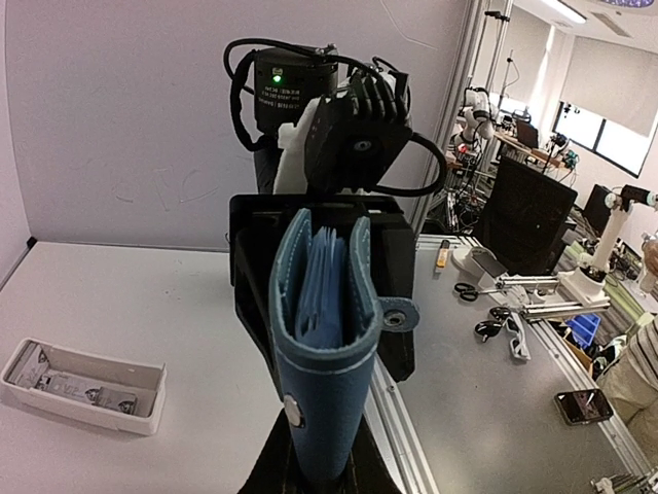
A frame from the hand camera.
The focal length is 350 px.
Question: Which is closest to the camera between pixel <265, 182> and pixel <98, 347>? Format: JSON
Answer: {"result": "pixel <265, 182>"}

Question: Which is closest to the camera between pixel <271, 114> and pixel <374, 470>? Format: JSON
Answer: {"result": "pixel <374, 470>"}

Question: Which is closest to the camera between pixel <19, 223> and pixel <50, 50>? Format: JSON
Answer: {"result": "pixel <50, 50>"}

